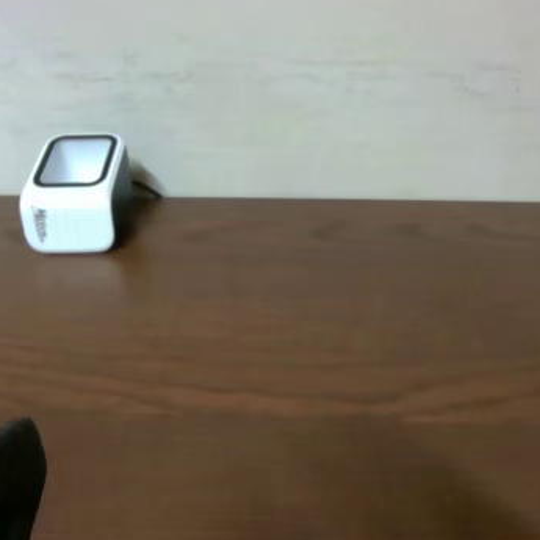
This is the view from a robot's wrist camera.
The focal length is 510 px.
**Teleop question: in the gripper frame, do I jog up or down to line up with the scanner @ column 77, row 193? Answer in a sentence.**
To aim directly at the scanner @ column 77, row 193, the end effector must shift, in its own frame, down.

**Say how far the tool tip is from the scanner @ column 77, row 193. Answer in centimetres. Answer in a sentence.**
The scanner @ column 77, row 193 lies roughly 44.1 centimetres from the fingertips.

